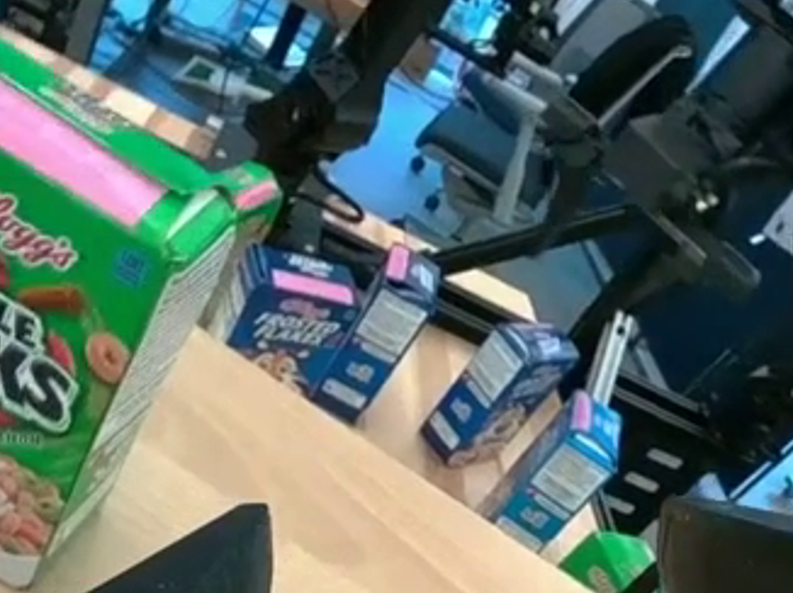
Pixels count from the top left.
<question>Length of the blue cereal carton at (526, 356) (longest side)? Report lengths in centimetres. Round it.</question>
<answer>14 centimetres</answer>
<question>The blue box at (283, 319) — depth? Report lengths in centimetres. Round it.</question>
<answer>51 centimetres</answer>
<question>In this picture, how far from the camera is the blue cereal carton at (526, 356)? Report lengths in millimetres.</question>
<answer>604 millimetres</answer>
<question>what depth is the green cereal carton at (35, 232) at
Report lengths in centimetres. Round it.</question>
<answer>16 centimetres</answer>
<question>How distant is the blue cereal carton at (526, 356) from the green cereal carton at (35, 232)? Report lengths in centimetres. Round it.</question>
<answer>48 centimetres</answer>
